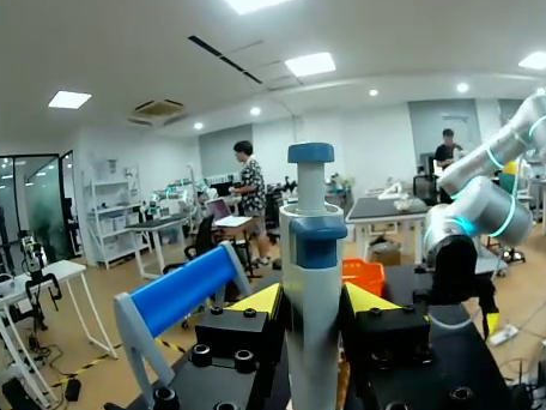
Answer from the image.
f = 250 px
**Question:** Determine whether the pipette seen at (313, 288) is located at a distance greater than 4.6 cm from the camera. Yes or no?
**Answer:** Yes.

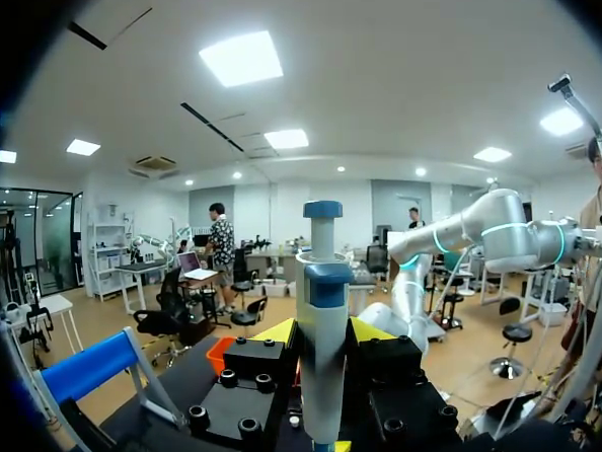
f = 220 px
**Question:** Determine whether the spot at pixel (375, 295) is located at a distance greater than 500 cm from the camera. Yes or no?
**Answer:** No.

